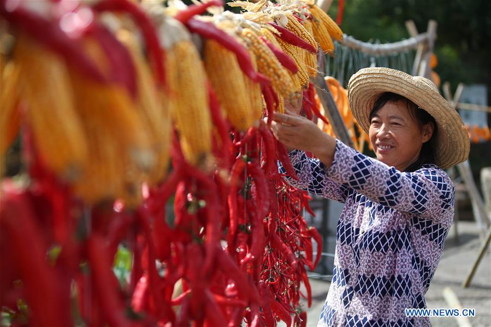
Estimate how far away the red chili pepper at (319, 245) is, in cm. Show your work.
Edge pixels: (311, 226), (314, 268)
Real span ≈ 10.5 cm
Span in pixels = √((314 - 311)² + (268 - 226)²) = 42 px
Focal length ≈ 1110 px
Distance = focal length × real span / span in pixels = 1110 × 10.5 / 42 = 277.5 cm
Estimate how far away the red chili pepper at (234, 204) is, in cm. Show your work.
Edge pixels: (240, 157), (229, 240)
Real span ≈ 14.8 cm
Span in pixels = √((240 - 229)² + (240 - 157)²) = 84 px
Distance = focal length × real span / span in pixels = 1110 × 14.8 / 84 = 195.6 cm
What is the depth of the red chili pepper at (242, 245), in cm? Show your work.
Edge pixels: (242, 231), (240, 264)
Real span ≈ 5.8 cm
Span in pixels = √((242 - 240)² + (264 - 231)²) = 33 px
Distance = focal length × real span / span in pixels = 1110 × 5.8 / 33 = 195.1 cm
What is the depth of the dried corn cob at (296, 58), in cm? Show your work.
Edge pixels: (280, 38), (301, 89)
Real span ≈ 11.3 cm
Span in pixels = √((301 - 280)² + (89 - 38)²) = 55 px
Distance = focal length × real span / span in pixels = 1110 × 11.3 / 55 = 228.1 cm
